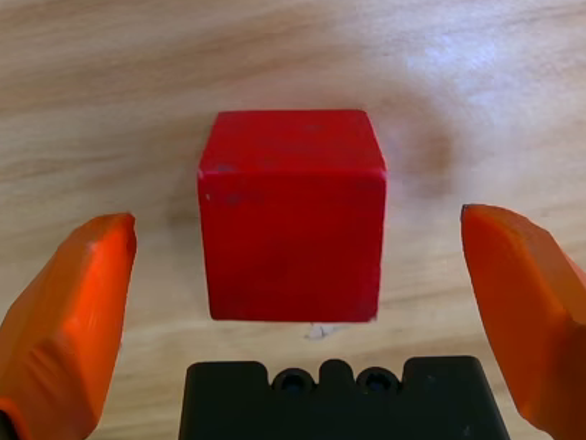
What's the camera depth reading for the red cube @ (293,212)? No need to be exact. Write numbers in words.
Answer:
One hundred twenty-one millimetres.
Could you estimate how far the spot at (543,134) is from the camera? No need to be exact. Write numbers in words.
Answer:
One hundred fifty-six millimetres.
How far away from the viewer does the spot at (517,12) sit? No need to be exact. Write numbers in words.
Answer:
One hundred forty-one millimetres.
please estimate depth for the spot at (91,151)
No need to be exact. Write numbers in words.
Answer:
One hundred fifty-seven millimetres.
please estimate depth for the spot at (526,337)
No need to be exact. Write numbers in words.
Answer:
One hundred fourteen millimetres.
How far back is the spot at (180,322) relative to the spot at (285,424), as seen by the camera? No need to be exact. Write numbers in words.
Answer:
One hundred twelve millimetres.
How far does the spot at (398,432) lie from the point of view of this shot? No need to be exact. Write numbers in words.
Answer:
Seventy-four millimetres.
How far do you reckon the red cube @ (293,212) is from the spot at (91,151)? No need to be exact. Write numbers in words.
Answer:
Seventy millimetres.
